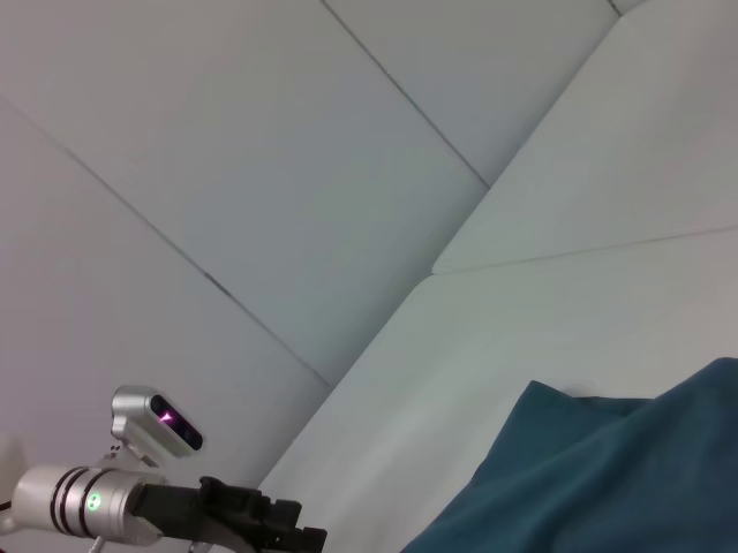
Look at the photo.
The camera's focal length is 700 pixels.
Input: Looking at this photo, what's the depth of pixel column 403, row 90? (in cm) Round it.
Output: It's 104 centimetres away.
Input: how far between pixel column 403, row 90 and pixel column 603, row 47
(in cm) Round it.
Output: approx 36 centimetres
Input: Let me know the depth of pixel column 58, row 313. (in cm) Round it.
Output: 88 centimetres.
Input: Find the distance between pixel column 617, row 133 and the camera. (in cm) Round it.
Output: I'd estimate 86 centimetres.
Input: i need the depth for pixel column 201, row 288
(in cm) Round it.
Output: Depth: 94 centimetres.
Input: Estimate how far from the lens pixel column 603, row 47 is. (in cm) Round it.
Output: Close to 115 centimetres.
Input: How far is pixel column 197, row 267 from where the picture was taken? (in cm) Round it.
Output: About 94 centimetres.
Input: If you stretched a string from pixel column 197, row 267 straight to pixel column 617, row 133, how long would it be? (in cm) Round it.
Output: Somewhere around 56 centimetres.
